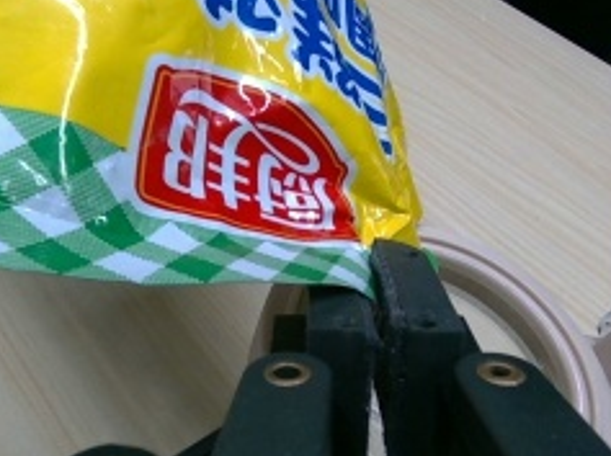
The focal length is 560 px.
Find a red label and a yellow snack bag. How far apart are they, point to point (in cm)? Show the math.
Red label: pixel (241, 166), depth ≈ 9.0 cm
Yellow snack bag: pixel (106, 106), depth ≈ 7.7 cm
Gap in the image plane ≈ 1.8 cm
Depth gap = 9.0 - 7.7 = 1.3 cm
Distance = √(gap in the image plane² + depth gap²) = √(1.8² + 1.3²) = 2.2 cm
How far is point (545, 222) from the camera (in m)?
0.316
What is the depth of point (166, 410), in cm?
19.4
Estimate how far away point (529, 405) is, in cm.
6.5
